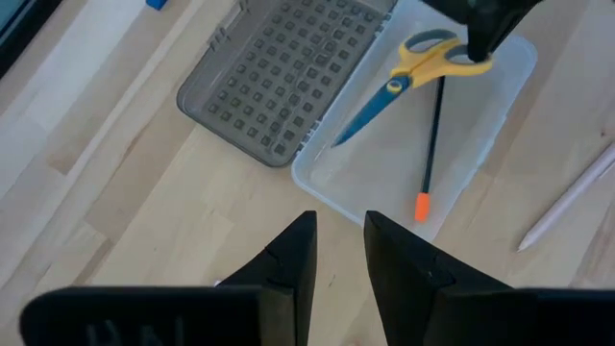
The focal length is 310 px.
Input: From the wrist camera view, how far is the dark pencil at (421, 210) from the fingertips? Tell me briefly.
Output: About 19.4 cm straight-line.
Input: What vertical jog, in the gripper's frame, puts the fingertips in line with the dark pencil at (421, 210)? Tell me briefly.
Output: You'd move 6.9 cm down.
